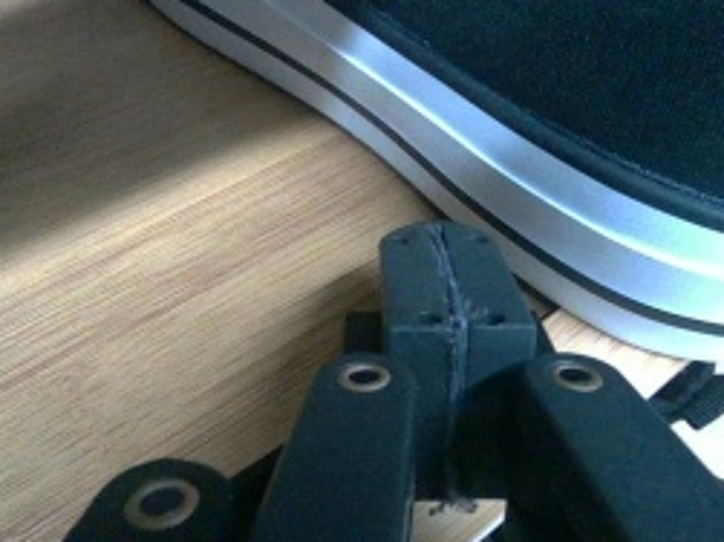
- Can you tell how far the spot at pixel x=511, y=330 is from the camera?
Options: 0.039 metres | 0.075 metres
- 0.075 metres
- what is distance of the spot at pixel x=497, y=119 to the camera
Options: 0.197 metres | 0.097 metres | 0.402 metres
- 0.097 metres
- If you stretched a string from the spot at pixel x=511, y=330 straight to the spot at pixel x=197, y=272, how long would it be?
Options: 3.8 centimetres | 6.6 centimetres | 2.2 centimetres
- 6.6 centimetres
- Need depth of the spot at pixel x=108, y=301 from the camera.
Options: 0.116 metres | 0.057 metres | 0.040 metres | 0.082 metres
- 0.116 metres
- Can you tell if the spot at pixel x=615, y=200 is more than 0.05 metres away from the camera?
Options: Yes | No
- Yes
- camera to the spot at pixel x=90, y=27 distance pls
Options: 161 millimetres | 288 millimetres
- 161 millimetres
